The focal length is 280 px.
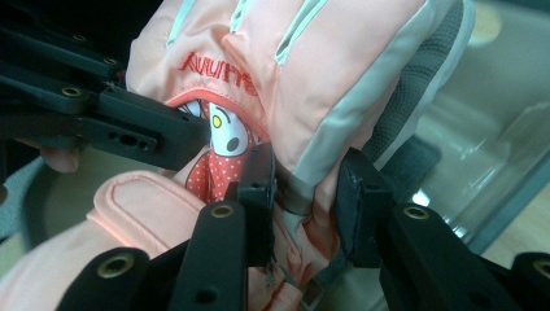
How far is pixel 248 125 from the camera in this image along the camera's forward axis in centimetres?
9.7

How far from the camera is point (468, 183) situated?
176mm

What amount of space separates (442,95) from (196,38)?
0.597ft

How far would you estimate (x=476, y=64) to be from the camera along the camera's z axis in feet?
0.552

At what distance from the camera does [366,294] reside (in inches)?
6.31

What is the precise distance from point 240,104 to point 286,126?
0.77 inches

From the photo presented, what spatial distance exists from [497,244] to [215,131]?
0.170 m

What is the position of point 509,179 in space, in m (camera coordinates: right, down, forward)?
(0.144, 0.014, 0.171)

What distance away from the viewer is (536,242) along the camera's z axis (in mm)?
154

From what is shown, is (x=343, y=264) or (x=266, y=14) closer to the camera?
(x=266, y=14)

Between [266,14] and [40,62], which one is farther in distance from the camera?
[40,62]

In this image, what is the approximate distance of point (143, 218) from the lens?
0.278ft

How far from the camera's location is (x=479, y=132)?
0.185 m

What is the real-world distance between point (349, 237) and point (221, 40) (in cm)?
7.8

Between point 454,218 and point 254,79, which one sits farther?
point 454,218

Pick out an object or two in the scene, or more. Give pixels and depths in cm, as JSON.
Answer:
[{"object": "glove", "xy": [292, 71], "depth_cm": 8.1}, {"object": "box", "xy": [493, 149], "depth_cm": 17.9}]

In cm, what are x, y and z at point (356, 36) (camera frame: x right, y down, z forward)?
(2.1, -3.0, 7.1)

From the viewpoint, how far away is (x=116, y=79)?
125mm
